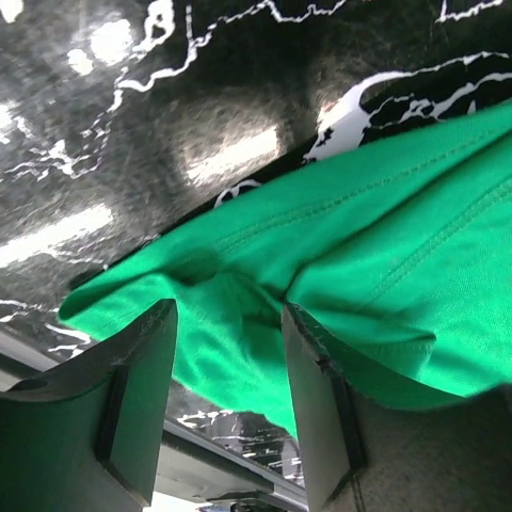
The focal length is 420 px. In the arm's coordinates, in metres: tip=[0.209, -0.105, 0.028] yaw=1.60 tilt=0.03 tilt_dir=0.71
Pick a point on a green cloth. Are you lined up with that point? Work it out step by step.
Green cloth: at (422, 242)
Spot straight below the gripper: (228, 281)
Offset right in the image ≈ 0.067 m
Offset up in the image ≈ 0.022 m
Image right, in the arm's axes = (cos(yaw), sin(yaw)) = (cos(1.60), sin(1.60)) = (-0.029, 1.000)
Image up, in the arm's axes = (-sin(yaw), cos(yaw)) = (-1.000, -0.029)
Move = offset right · image right + offset up · image up = 0.067 · (-0.029, 1.000) + 0.022 · (-1.000, -0.029) = (-0.024, 0.066) m
New position = tip + move = (0.209, -0.105) + (-0.024, 0.066) = (0.185, -0.039) m
Length of the move = √((-0.024)² + 0.066²) = 0.070 m
Lined up (within 0.02 m)? 0.070 ≥ 0.02, so no
